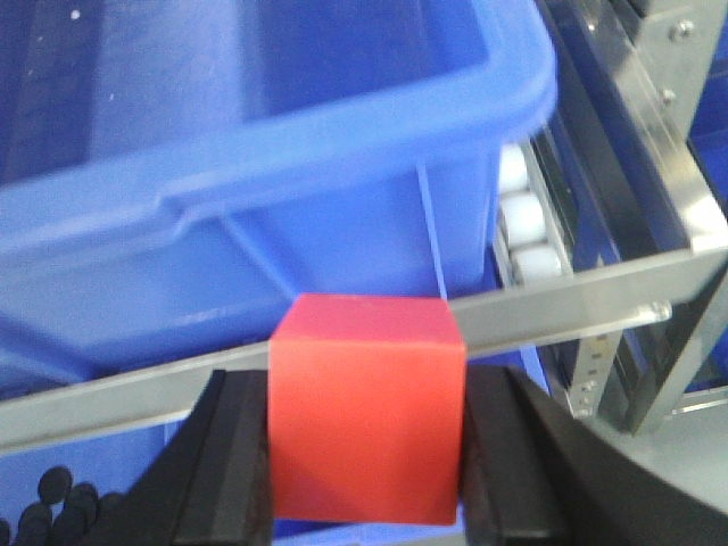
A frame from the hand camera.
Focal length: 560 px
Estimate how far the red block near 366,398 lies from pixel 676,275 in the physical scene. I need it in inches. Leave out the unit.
10.5
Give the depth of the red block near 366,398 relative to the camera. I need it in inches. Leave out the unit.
3.8
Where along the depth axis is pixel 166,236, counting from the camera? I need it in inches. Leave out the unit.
7.1
